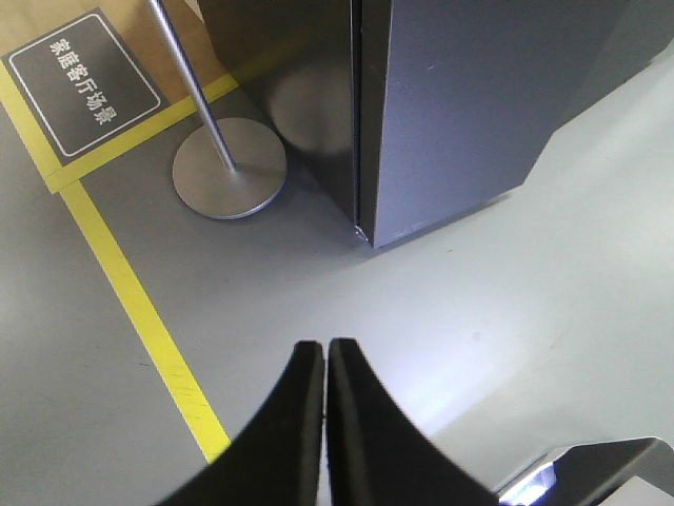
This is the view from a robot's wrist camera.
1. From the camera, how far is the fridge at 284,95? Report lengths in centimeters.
100 cm
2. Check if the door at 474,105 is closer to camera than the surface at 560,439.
yes
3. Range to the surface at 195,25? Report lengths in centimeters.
138 cm
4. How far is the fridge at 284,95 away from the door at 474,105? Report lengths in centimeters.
37 cm
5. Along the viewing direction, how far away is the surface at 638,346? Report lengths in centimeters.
102 cm
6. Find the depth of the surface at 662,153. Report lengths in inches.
46 in
